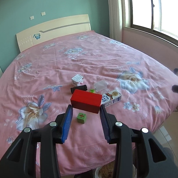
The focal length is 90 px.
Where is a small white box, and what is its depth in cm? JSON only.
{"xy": [77, 79], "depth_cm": 48.4}
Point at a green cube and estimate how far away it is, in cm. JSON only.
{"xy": [81, 118], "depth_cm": 32.2}
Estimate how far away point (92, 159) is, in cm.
24.7
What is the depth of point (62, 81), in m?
0.552
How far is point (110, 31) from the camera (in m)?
1.931
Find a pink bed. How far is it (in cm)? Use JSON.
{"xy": [71, 58], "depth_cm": 80.1}
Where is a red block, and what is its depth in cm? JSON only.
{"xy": [86, 101], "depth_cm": 11.3}
